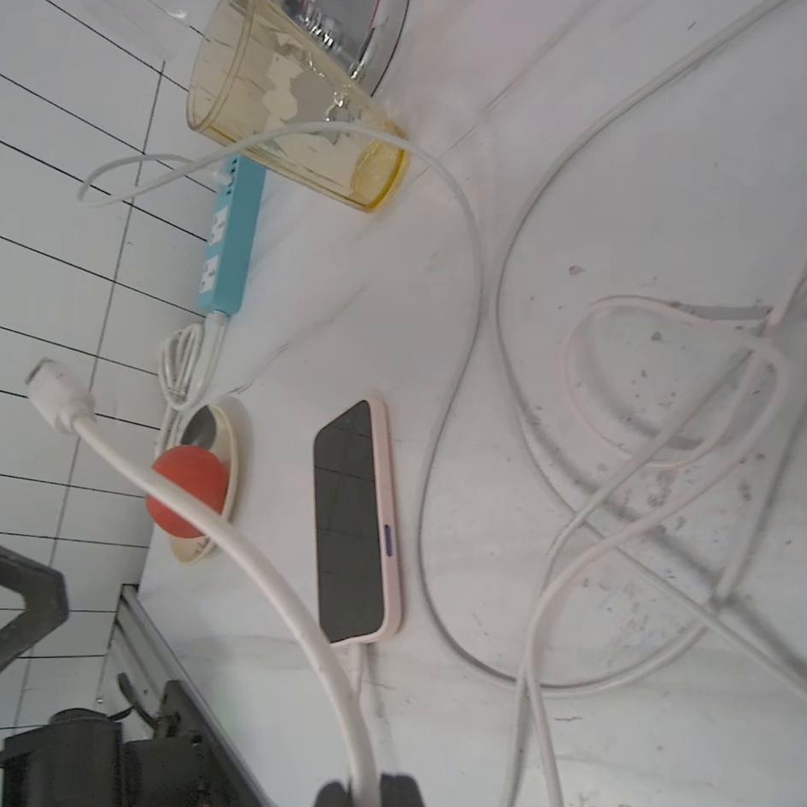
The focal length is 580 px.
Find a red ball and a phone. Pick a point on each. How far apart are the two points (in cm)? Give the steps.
Red ball: at (187, 465), depth ≈ 53.1 cm
Phone: at (358, 579), depth ≈ 37.3 cm
Offset across the image ≈ 17.6 cm
Depth offset = 53.1 − 37.3 = 15.8 cm
Total distance = √(offset across the image² + depth offset²) = √(17.6² + 15.8²) = 23.7 cm
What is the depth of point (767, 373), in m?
0.221
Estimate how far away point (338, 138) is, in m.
0.391
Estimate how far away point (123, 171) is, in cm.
65.1
